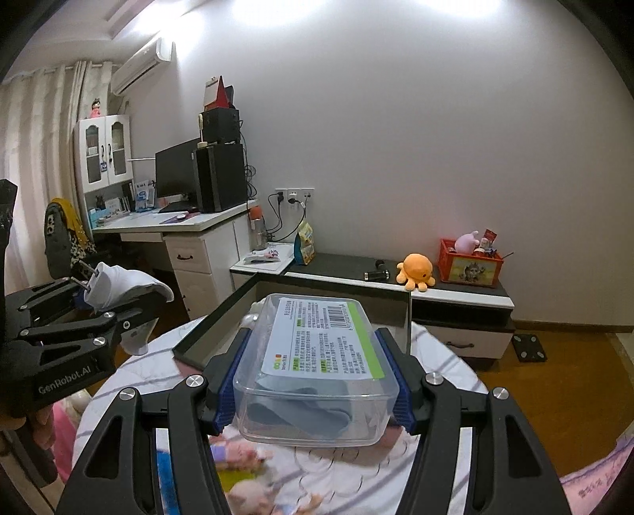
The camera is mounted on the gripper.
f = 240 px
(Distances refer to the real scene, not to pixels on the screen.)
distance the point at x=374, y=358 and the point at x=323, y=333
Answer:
Approximately 0.03 m
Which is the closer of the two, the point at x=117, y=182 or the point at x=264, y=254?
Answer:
The point at x=264, y=254
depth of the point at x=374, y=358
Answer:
Approximately 0.09 m
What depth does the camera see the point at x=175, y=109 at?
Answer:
Approximately 1.33 m
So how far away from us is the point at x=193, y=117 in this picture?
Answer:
Approximately 1.32 m
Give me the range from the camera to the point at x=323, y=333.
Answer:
Approximately 0.11 m
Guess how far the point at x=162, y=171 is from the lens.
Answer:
Approximately 1.40 m
